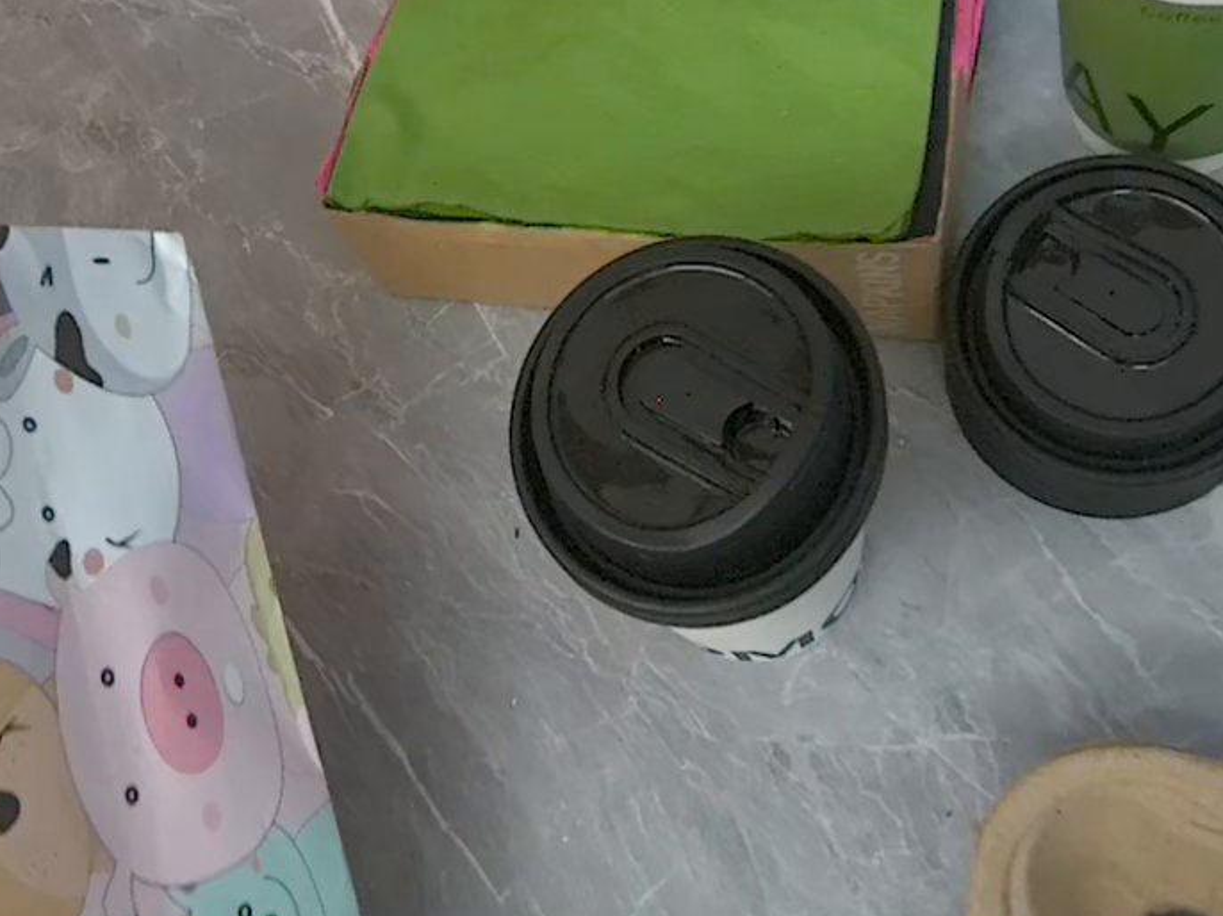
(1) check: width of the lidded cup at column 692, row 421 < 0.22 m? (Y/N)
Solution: Y.
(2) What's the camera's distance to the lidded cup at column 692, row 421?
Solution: ~26.7 cm.
